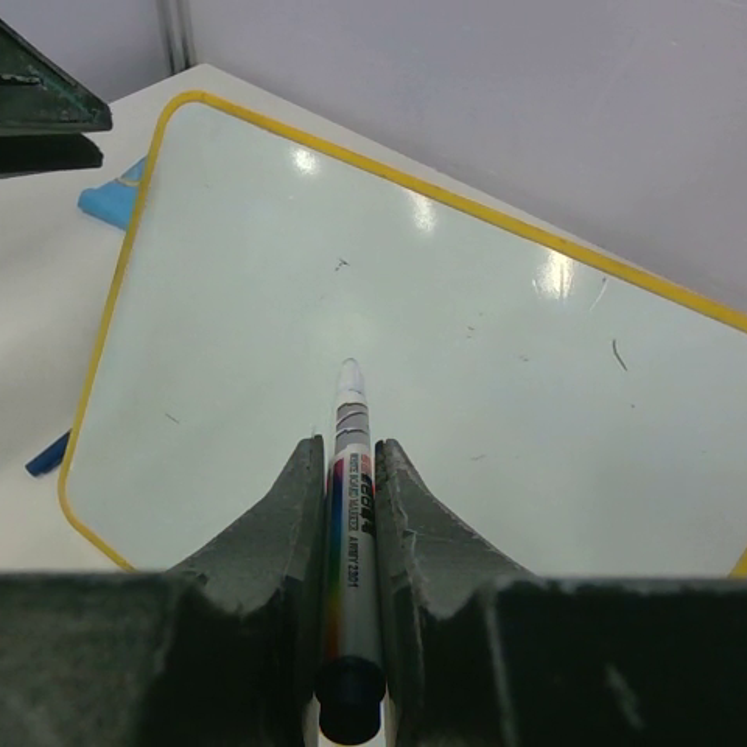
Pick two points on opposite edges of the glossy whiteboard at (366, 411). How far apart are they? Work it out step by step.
Actual span ≈ 34.3 cm
Opposite edges: (108, 305), (746, 567)
Apparent span = √((746 - 108)² + (567 - 305)²) = 690 px
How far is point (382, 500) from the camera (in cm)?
11.4
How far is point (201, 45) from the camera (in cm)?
89.4
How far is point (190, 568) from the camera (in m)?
0.08
